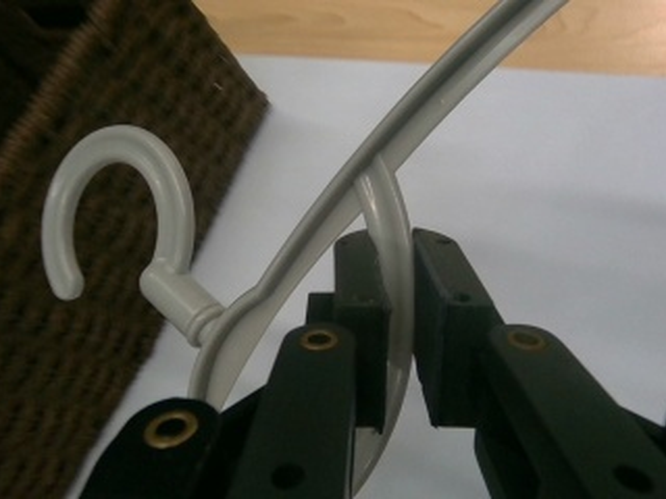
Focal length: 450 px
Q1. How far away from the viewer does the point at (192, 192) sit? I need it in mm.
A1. It's about 277 mm away.

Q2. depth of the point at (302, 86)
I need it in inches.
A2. About 12.7 in.

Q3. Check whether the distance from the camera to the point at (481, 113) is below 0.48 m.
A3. yes

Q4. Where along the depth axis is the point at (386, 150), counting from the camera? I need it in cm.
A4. That's 9.5 cm.

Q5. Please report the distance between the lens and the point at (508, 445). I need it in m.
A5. I'd say 0.065 m.

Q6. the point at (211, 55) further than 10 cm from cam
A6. yes

